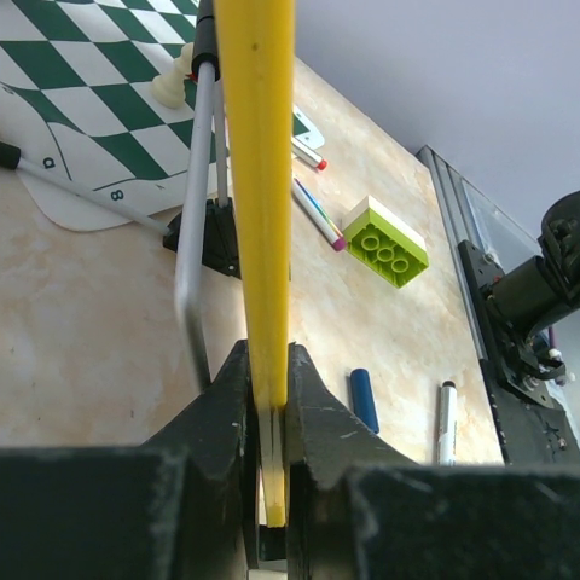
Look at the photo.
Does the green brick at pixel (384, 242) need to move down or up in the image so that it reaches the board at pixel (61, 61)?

up

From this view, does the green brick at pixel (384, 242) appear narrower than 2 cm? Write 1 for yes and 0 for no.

0

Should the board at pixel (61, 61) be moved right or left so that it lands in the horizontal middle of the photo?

right

